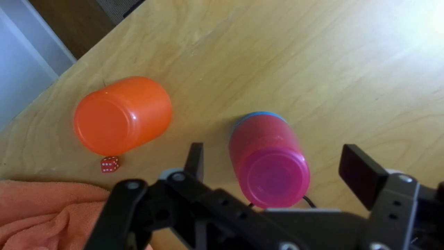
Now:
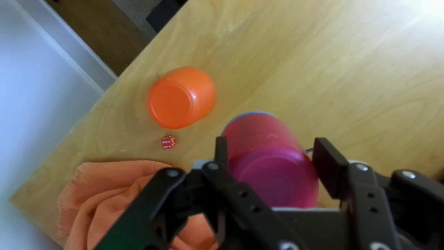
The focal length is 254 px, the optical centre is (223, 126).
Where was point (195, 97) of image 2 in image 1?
[135, 118]
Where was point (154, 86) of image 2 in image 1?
[83, 100]
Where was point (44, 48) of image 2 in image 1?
[2, 34]
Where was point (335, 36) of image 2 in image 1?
[315, 60]
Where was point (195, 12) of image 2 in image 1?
[154, 13]
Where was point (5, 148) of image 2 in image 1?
out of view
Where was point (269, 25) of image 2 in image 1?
[241, 38]
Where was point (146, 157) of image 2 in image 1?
[83, 179]
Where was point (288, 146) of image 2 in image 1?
moved
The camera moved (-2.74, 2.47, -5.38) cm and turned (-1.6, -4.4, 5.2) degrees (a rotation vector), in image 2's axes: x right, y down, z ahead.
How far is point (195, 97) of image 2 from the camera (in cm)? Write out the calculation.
Match in image 1: (135, 118)
Lens distortion: small
Corrected for the turn = (135, 118) rotated by (1.6, 4.4, -5.2) degrees = (156, 118)
Parallax in x = 156 - 195 = -39 px
Pixels from centre = 156 - 223 = -67 px
Depth = (focal length × move right - pixels from centre × move ahead) / parallax = (254 × (-2.74) - (-67) × (-5.38)) / (-39) = (-695.96 - 360.46) / (-39) = -1056.42 / (-39) = 27.1 cm
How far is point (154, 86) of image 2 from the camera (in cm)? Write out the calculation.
Match in image 1: (83, 100)
Lens distortion: small
Corrected for the turn = (83, 100) rotated by (1.6, 4.4, -5.2) degrees = (105, 105)
Parallax in x = 105 - 154 = -49 px
Pixels from centre = 105 - 223 = -118 px
Depth = (focal length × move right - pixels from centre × move ahead) / parallax = (254 × (-2.74) - (-118) × (-5.38)) / (-49) = (-695.96 - 634.84) / (-49) = -1330.8 / (-49) = 27.2 cm
